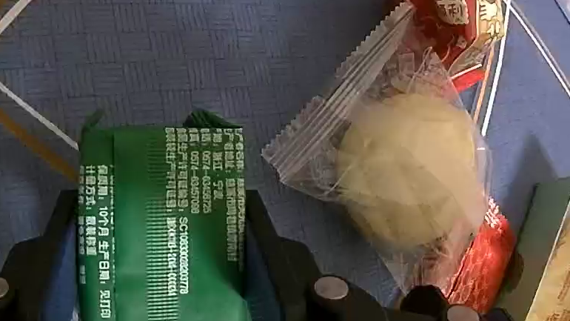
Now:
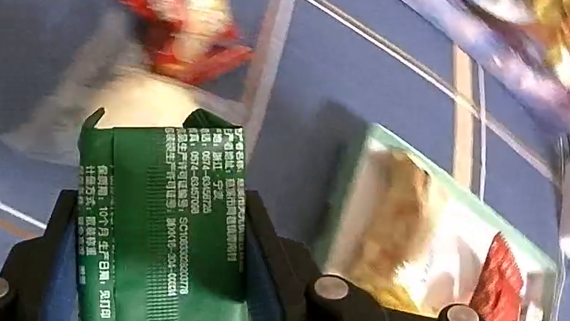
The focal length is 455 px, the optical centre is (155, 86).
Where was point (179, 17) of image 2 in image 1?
[464, 20]
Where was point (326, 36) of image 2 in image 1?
[531, 69]
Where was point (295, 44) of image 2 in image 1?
[510, 72]
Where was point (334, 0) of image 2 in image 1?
[535, 27]
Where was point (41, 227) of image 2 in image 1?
hidden
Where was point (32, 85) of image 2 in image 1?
[254, 63]
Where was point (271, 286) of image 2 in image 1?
on the gripper
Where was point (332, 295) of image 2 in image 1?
on the gripper
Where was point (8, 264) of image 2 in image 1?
on the gripper
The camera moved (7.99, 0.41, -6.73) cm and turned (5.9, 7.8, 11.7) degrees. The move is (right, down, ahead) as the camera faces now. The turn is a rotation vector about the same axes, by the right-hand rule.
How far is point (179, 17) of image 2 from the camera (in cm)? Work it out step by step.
Match in image 1: (464, 20)
Lens distortion: too large to triangulate
Depth ≈ 22.8 cm
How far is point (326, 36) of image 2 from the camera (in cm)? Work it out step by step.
Match in image 1: (531, 69)
Lens distortion: too large to triangulate
Depth ≈ 31.9 cm
